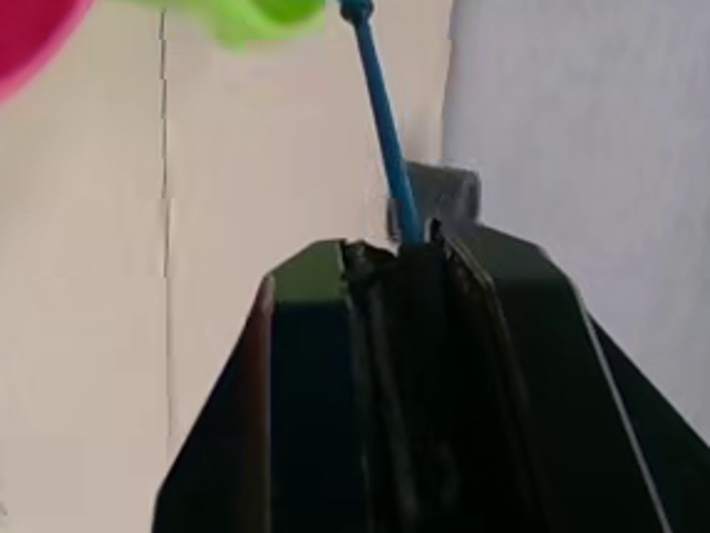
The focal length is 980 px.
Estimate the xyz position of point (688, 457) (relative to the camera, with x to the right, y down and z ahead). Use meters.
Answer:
(0.022, 0.013, 0.065)

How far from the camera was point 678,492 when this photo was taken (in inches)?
2.46

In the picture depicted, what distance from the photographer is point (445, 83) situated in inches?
26.41

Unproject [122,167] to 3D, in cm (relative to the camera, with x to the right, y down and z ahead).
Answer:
(-8.8, -3.8, 36.4)

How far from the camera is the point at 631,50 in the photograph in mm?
609

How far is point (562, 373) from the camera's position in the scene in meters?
0.07

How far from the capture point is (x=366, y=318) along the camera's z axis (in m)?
0.08

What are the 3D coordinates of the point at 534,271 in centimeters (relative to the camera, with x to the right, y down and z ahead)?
(1.4, 0.0, 7.5)

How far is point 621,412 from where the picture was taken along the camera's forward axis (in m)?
0.07

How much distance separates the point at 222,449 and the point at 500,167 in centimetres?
61.6

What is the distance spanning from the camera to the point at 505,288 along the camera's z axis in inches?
2.85

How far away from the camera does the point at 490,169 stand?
671mm

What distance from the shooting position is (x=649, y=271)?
64.8cm
